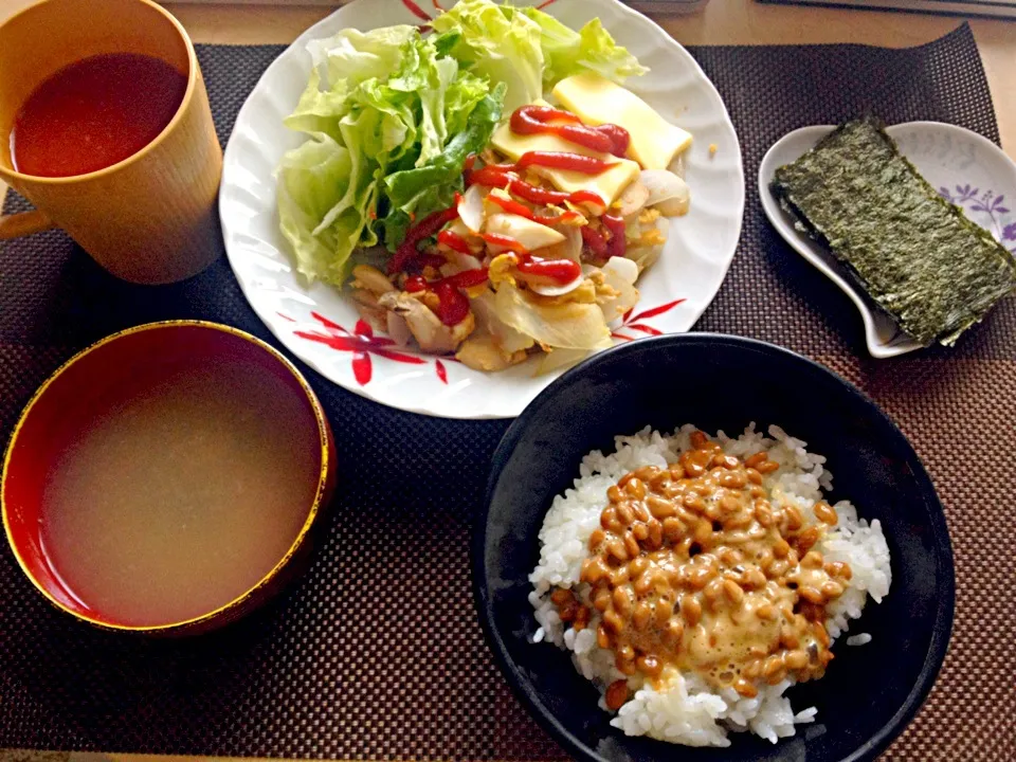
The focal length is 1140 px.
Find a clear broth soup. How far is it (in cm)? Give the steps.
Location: (181, 494)
Opposite edges: (65, 581), (304, 401)
Apparent span = sqrt((304 - 65)^2 + (581 - 401)^2) = 299 px
True span: about 10.8 cm
Depth = focal length * true span / apparent span = 1140 * 10.8 / 299 = 41.2 cm
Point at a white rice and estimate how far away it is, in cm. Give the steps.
Location: (678, 690)
Opposite edges: (536, 639), (875, 522)
Apparent span = sqrt((875 - 536)^2 + (639 - 522)^2) = 359 px
True span: about 12.5 cm
Depth = focal length * true span / apparent span = 1140 * 12.5 / 359 = 39.7 cm
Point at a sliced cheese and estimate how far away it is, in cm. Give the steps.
Location: (568, 178)
Opposite edges: (493, 135), (628, 184)
Apparent span = sqrt((628 - 493)^2 + (184 - 135)^2) = 144 px
True span: about 5.8 cm
Depth = focal length * true span / apparent span = 1140 * 5.8 / 144 = 45.9 cm
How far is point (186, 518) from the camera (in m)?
0.408
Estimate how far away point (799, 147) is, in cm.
51.4
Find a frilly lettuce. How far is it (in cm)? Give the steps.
Location: (377, 143)
Opposite edges: (298, 268), (436, 48)
Apparent span = sqrt((436 - 298)^2 + (268 - 48)^2) = 260 px
True span: about 10.6 cm
Depth = focal length * true span / apparent span = 1140 * 10.6 / 260 = 46.5 cm
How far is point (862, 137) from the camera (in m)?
0.505
